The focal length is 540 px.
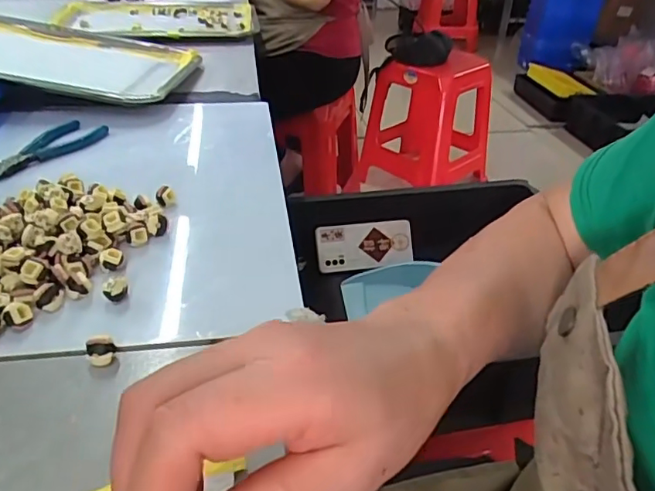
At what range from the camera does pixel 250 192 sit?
477mm

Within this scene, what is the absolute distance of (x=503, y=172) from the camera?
226.3 centimetres

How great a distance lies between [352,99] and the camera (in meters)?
1.53

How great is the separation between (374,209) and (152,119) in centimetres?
42.3

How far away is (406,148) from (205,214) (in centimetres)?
191.6

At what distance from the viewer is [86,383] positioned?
304mm

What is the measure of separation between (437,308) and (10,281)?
0.27 meters

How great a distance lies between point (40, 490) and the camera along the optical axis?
25.1 centimetres

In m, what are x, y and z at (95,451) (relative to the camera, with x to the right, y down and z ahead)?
(-0.113, 0.100, 0.268)

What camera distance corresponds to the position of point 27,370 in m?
0.31

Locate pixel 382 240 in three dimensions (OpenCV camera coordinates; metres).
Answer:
(0.093, -0.008, 0.920)

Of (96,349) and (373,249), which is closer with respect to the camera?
(96,349)

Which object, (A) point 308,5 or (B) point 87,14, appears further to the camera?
(A) point 308,5

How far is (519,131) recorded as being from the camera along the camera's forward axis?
95.93 inches

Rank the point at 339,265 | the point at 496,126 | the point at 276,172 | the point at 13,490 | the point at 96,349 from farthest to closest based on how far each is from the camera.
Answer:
the point at 496,126
the point at 339,265
the point at 276,172
the point at 96,349
the point at 13,490

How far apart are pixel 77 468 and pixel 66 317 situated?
0.11 meters

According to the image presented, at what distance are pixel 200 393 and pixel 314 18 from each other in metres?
1.15

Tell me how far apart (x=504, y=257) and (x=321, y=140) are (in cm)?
134.8

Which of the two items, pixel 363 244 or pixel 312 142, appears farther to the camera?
pixel 312 142

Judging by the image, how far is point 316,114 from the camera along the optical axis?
1.44 meters

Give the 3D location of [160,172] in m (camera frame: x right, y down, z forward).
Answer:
(-0.160, -0.070, 0.516)

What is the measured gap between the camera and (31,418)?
0.927 ft

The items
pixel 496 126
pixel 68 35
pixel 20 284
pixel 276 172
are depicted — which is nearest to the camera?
pixel 20 284
